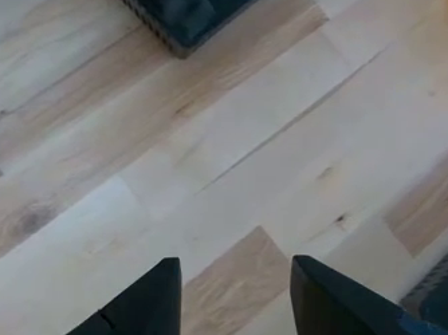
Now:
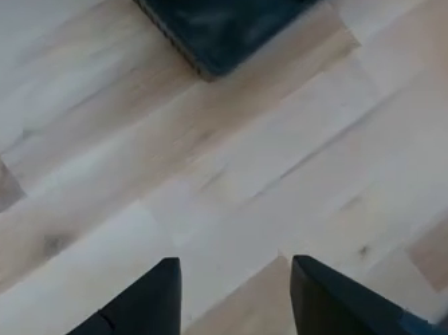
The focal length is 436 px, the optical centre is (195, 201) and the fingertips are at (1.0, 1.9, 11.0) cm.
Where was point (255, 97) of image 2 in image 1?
[227, 72]
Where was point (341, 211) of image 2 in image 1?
[316, 181]
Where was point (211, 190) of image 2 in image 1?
[188, 163]
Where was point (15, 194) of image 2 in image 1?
out of view
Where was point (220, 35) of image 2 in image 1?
[190, 12]
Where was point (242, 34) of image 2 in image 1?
[211, 10]
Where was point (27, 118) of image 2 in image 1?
[3, 98]
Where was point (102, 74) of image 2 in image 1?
[77, 53]
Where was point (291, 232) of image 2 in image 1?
[269, 203]
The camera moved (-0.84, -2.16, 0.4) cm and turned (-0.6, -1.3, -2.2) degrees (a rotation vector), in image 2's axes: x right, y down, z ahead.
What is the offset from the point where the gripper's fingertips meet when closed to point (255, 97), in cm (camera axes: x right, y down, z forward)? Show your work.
Match in image 1: (227, 72)
Lens distortion: small
Without the rotation = (227, 72) rotated by (0.6, 1.3, 2.2) degrees = (242, 68)
Parallax in y = 68 − 97 = -29 px
Pixels from centre = 68 − 201 = -133 px
Depth = (focal length × move down − pixels from centre × move ahead) ÷ parallax = (436 × (-2.16) − (-133) × 0.4) ÷ (-29) = (-941.76 − (-53.2)) ÷ (-29) = -888.56 ÷ (-29) = 30.6 cm
Right of the camera = (x − centre x) × depth ÷ focal length = (255 − 195) × 30.6 ÷ 436 = 4.2 cm
Down from the camera = (y − centre y) × depth ÷ focal length = (97 − 201) × 30.6 ÷ 436 = -7.3 cm
Offset = (right, down, depth) − fingertips = (4.2, -7.3, 30.6) − (1.0, 1.9, 11.0) = (3.2, -9.2, 19.6) cm
Between the fingers? no
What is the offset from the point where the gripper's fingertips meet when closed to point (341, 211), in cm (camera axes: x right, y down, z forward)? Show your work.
Match in image 1: (316, 181)
Lens distortion: small
Without the rotation = (316, 181) rotated by (0.6, 1.3, 2.2) degrees = (328, 181)
Parallax in y = 181 − 211 = -30 px
Pixels from centre = 181 − 201 = -20 px
Depth = (focal length × move down − pixels from centre × move ahead) ÷ parallax = (436 × (-2.16) − (-20) × 0.4) ÷ (-30) = (-941.76 − (-8)) ÷ (-30) = -933.76 ÷ (-30) = 31.1 cm
Right of the camera = (x − centre x) × depth ÷ focal length = (341 − 195) × 31.1 ÷ 436 = 10.4 cm
Down from the camera = (y − centre y) × depth ÷ focal length = (211 − 201) × 31.1 ÷ 436 = 0.7 cm
Offset = (right, down, depth) − fingertips = (10.4, 0.7, 31.1) − (1.0, 1.9, 11.0) = (9.4, -1.2, 20.1) cm
Between the fingers? no
